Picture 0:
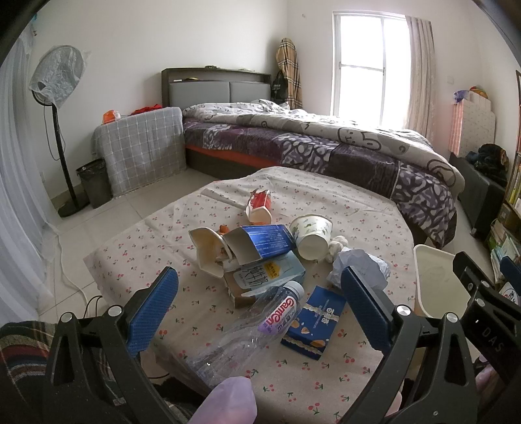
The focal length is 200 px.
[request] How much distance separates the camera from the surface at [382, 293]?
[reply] Approximately 0.08 m.
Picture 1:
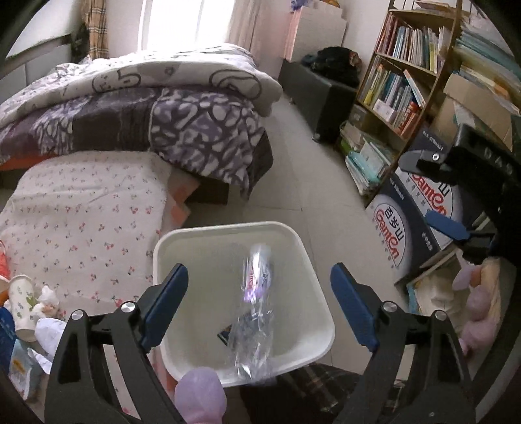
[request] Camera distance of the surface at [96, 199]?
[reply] Depth: 0.27 m.
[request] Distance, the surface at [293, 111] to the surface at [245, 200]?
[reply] About 1.25 m, straight-line.
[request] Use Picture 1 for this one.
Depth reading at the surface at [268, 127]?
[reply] That's 1.16 m.
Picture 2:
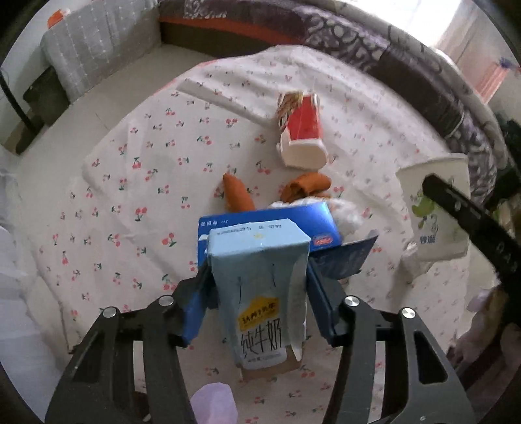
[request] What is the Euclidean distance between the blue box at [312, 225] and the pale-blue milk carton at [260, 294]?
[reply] I get 0.07 m.
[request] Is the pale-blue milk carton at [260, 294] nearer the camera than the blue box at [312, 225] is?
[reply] yes
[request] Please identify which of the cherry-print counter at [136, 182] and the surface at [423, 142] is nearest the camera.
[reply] The cherry-print counter at [136, 182] is in front.
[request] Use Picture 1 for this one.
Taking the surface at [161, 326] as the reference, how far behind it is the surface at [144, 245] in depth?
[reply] By about 0.18 m.
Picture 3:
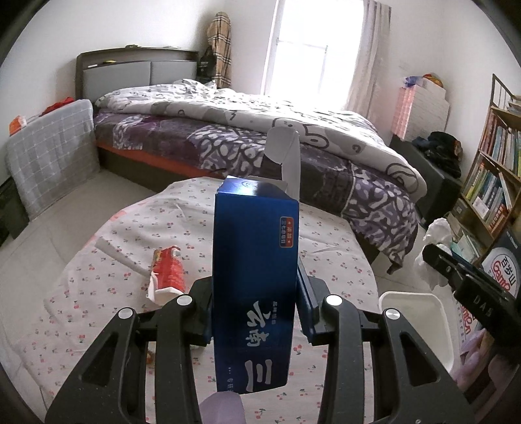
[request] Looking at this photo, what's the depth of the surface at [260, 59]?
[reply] About 2.05 m.
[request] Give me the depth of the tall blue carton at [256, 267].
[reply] It's about 0.09 m away.
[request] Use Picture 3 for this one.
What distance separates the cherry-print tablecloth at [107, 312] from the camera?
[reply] Around 0.23 m.
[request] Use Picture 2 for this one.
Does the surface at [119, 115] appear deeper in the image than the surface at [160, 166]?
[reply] yes
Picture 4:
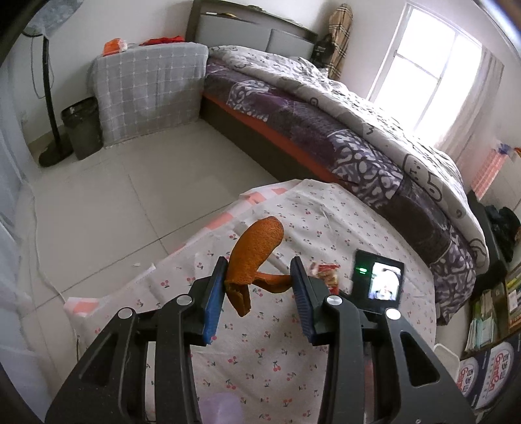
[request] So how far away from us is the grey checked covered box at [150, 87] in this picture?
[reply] Approximately 0.78 m.
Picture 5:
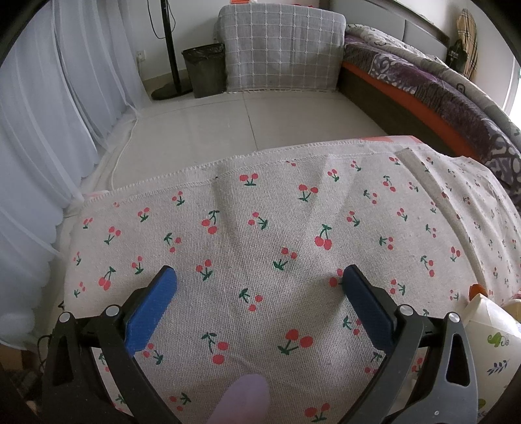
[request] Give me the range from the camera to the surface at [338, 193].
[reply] Looks like 0.14 m.
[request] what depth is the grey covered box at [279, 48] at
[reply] It's roughly 0.75 m from the lens.
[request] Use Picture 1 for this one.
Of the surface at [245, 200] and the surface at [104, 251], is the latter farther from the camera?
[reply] no
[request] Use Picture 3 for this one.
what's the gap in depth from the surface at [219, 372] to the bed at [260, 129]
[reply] Around 0.62 m deeper.
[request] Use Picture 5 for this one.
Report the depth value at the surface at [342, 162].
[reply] Somewhere near 0.16 m.
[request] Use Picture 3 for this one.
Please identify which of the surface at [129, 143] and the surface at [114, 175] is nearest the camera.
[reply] That would be the surface at [129, 143].
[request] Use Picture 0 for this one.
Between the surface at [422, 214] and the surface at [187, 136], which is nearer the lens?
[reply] The surface at [422, 214] is closest.
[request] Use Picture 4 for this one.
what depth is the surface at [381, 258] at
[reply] 0.21 m.
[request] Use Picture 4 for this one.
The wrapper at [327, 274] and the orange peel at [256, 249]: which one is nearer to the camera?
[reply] It looks like the orange peel is nearer.
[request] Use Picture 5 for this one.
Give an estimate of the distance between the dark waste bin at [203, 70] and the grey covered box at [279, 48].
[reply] Around 0.39 m.
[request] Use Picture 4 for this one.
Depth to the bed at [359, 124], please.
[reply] Maybe 0.68 m.
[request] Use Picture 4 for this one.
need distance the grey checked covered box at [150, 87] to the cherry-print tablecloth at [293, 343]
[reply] They're about 1.18 m apart.
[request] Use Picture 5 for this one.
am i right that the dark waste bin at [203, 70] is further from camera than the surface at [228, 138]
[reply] yes
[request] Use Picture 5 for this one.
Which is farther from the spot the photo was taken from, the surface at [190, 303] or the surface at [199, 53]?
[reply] It's the surface at [199, 53].
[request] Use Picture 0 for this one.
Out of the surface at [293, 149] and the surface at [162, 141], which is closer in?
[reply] The closer one is the surface at [293, 149].
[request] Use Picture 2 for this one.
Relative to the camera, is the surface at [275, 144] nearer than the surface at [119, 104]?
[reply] yes
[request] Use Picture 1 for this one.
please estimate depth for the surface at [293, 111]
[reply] That's 1.47 m.
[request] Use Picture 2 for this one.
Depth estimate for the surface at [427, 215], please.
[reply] Maybe 0.12 m.
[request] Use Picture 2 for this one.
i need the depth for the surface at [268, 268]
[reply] It's about 0.09 m away.
